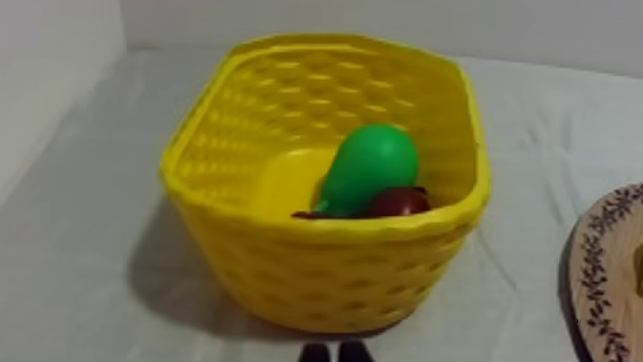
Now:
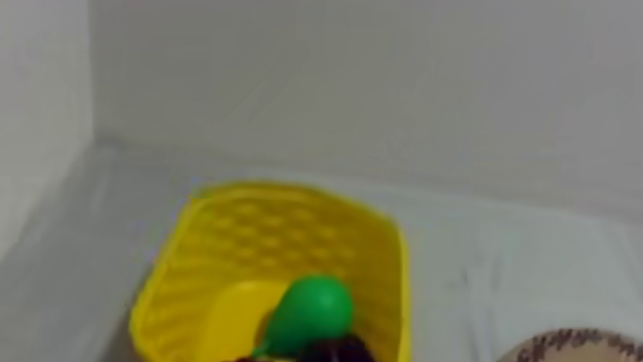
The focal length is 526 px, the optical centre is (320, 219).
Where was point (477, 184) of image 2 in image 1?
[533, 52]
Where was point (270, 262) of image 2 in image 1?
[321, 125]
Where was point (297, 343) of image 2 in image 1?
[359, 197]
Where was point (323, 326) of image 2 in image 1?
[386, 176]
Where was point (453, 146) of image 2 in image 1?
[503, 12]
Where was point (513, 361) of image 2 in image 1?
[599, 213]
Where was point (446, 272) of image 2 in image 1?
[512, 133]
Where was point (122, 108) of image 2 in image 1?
[151, 10]
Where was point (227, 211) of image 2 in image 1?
[268, 69]
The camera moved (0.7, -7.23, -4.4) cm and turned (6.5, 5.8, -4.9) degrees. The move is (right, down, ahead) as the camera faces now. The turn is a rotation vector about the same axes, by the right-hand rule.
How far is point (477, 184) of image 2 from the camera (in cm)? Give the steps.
In image 1: (533, 52)
Lens distortion: too large to triangulate
Depth ≈ 68.7 cm
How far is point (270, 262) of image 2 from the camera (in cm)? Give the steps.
In image 1: (321, 125)
Lens distortion: small
Corrected for the turn = (321, 125) rotated by (-6.5, -5.8, 4.9) degrees = (273, 183)
Disparity in y = 183 - 262 = -79 px
Pixels from centre = 183 - 219 = -36 px
Depth = (focal length * move down - pixels from centre * move ahead) / disparity = (526 * (-7.23) - (-36) * (-4.4)) / (-79) = (-3802.98 - 158.4) / (-79) = -3961.38 / (-79) = 50.1 cm
